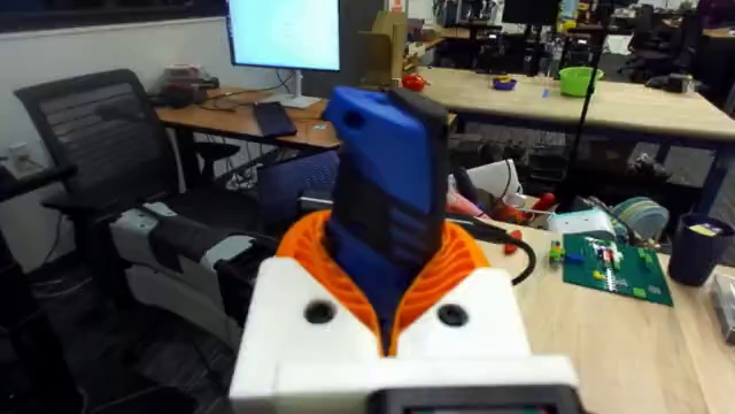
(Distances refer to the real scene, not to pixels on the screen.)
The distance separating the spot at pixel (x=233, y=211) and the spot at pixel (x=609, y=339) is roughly 5ft.
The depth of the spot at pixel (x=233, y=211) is 6ft.
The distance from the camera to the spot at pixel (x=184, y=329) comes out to 6ft.
